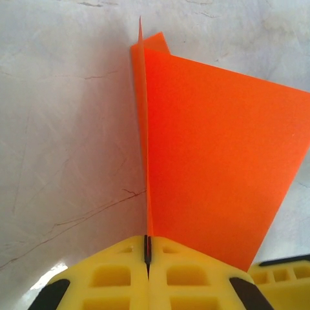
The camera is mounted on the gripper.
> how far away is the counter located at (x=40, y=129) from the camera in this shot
0.087 metres
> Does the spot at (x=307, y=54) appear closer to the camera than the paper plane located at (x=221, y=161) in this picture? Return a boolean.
false
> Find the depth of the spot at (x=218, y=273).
0.066 metres
